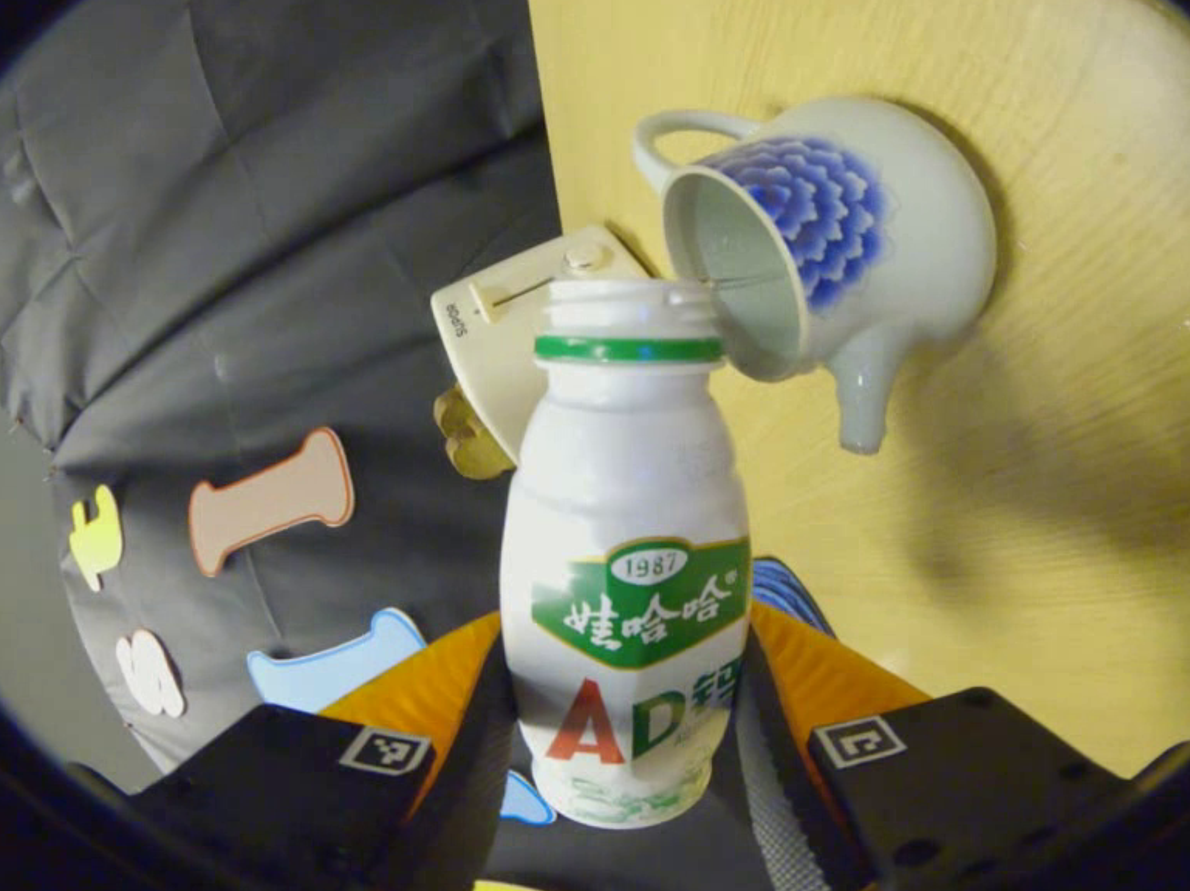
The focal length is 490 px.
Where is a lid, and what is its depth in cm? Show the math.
Pixel: (615, 320)
Endpoints: (542, 320), (715, 320)
Size in pixels = 715 - 542 = 173 px
Real size ≈ 3.1 cm
Distance = focal length × real size / size in pixels = 490 × 3.1 / 173 = 8.8 cm
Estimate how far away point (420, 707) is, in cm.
7.6
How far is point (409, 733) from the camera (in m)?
0.07
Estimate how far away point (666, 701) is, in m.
0.08
